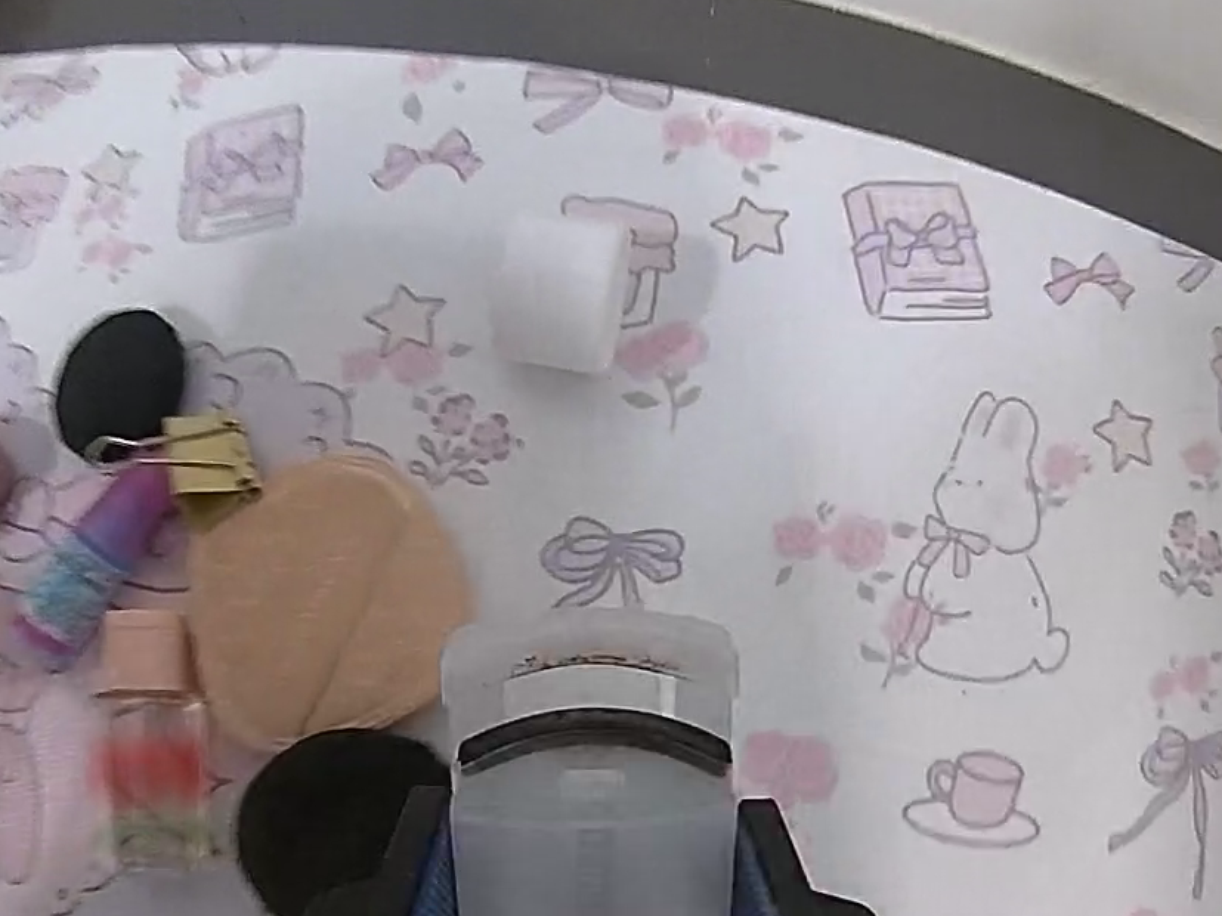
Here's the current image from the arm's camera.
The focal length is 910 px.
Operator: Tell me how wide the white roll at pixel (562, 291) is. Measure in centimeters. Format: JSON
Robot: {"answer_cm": 3.0}
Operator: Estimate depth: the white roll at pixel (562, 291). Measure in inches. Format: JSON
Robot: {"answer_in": 7.6}
